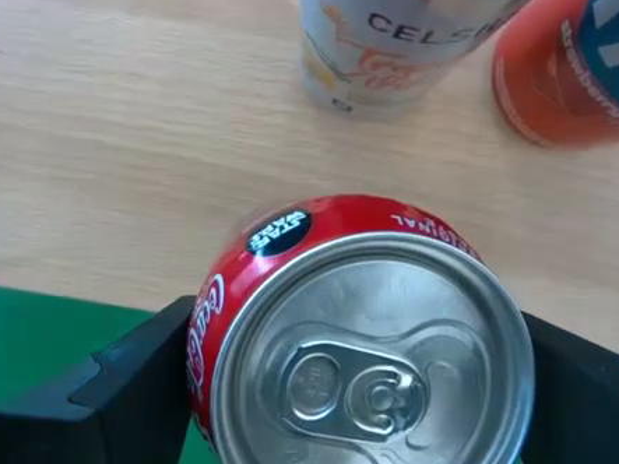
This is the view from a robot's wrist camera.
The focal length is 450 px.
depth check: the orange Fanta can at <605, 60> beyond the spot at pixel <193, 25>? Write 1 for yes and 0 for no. 0
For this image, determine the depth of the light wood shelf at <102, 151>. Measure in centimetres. About 19.2 cm.
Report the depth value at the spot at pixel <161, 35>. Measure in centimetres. About 19.0 cm.
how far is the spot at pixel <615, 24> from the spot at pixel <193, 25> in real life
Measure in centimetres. About 15.1 cm.
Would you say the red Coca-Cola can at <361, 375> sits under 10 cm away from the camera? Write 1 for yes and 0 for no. 1
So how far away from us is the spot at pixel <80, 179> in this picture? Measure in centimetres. About 19.2 cm.
